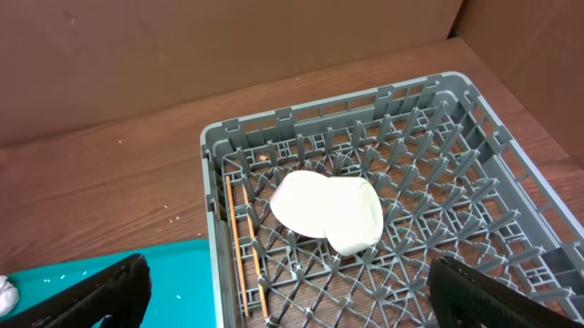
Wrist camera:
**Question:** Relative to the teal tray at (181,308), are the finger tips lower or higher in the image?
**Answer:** Higher

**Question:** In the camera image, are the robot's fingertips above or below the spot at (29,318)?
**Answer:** Above

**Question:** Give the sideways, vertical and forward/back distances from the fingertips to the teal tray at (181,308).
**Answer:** Left 17.1 cm, down 32.8 cm, forward 25.1 cm

